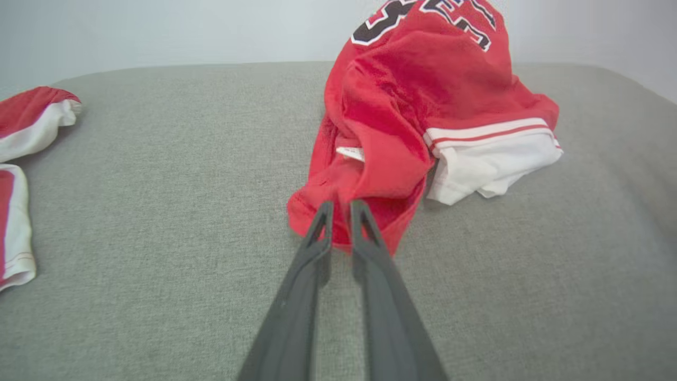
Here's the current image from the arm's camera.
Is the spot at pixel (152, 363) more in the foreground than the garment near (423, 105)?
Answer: Yes.
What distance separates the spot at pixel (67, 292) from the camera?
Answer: Roughly 5.8 inches.
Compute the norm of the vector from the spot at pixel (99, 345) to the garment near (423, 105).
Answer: Roughly 10.1 inches.
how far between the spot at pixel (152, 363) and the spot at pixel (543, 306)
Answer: Roughly 9.3 inches.
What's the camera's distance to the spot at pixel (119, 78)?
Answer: Roughly 12.7 inches.
